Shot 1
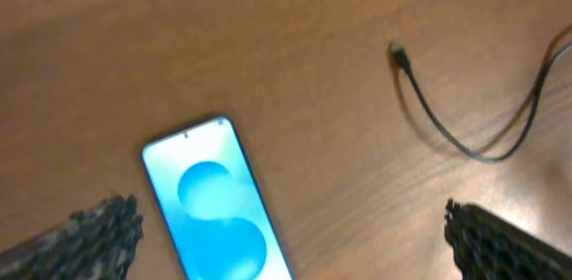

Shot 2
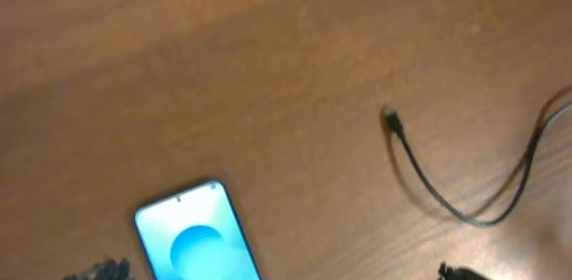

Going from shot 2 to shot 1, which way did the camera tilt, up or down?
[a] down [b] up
a

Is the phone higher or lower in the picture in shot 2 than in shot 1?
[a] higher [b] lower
b

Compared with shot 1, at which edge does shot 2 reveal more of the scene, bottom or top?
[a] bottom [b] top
b

